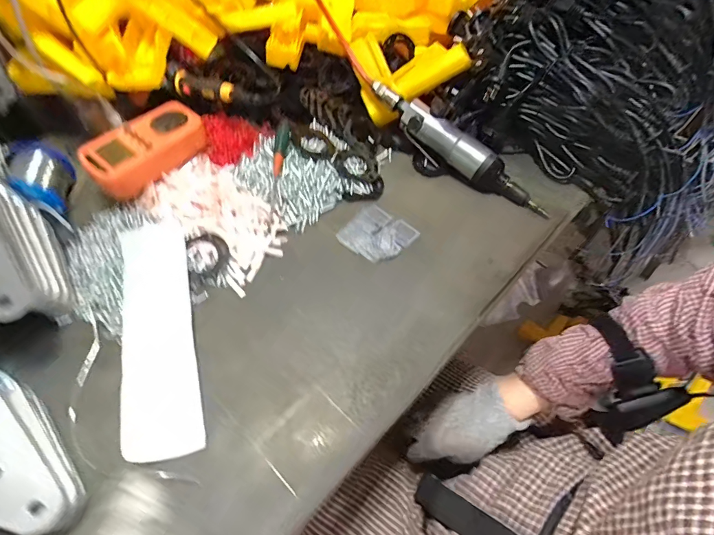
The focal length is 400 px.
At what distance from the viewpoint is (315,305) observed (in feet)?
1.294

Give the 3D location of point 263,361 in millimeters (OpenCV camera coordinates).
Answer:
(-85, 86, 360)

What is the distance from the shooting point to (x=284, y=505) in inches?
11.68

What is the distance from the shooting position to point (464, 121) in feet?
1.692

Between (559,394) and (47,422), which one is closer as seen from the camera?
(47,422)

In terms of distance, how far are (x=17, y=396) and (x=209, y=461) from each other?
148mm

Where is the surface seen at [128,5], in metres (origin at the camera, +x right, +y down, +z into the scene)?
(-0.264, -0.303, 0.454)

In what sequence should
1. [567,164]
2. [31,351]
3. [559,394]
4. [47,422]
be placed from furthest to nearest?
[567,164] → [559,394] → [31,351] → [47,422]

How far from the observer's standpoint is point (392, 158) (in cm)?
51.2

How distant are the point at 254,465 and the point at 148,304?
0.182 metres

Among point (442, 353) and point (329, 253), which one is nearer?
point (442, 353)

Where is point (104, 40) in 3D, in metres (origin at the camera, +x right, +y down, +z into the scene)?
(-0.279, -0.251, 0.435)

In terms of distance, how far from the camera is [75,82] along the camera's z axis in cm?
43.6

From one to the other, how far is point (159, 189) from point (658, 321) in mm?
529

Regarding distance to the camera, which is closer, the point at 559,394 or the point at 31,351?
the point at 31,351

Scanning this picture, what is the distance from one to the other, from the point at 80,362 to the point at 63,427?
0.058m

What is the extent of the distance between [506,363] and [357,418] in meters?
1.014

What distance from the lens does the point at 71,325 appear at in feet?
1.226

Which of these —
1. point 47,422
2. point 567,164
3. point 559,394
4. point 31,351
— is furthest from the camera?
point 567,164

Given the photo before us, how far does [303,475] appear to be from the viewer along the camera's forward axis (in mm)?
309

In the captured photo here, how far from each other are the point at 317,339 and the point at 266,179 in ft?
0.662

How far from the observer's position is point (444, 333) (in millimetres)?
379

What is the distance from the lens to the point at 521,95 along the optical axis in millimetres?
488
